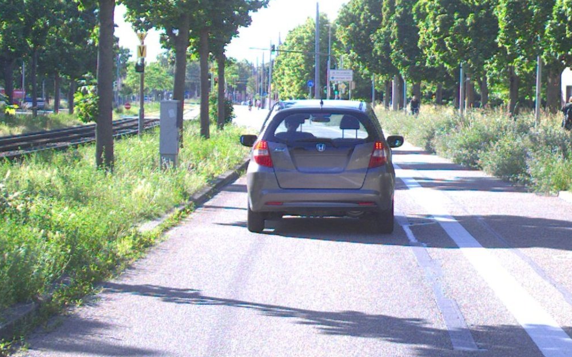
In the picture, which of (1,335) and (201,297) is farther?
(201,297)

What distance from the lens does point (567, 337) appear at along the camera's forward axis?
41.7ft

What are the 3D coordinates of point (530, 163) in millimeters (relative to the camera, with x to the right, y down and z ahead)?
(4655, -277, 37148)

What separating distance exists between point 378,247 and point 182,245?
6.60 feet

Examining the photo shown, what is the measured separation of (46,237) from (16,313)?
2476 millimetres

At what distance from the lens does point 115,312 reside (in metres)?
14.0

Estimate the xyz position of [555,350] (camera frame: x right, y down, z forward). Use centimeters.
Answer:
(167, 106, 1209)

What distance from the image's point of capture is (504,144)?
42.0 meters

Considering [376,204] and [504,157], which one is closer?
[376,204]

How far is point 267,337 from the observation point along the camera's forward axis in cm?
1260

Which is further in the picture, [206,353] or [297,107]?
[297,107]

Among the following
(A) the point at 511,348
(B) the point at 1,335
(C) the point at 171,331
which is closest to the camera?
(B) the point at 1,335

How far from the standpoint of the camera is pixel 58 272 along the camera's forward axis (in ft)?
45.0

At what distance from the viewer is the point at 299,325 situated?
43.9ft

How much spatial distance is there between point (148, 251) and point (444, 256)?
9.39 ft

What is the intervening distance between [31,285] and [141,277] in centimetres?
295

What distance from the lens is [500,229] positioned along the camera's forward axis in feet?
75.5

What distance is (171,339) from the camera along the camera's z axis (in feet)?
41.3

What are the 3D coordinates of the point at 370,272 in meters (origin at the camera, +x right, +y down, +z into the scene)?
(0.74, 0.82, 17.15)

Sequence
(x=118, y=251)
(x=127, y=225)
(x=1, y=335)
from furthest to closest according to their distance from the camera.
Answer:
(x=127, y=225)
(x=118, y=251)
(x=1, y=335)

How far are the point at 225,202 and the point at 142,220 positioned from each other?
841 cm

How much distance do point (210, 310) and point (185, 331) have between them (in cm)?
111

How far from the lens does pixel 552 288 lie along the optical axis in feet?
52.5
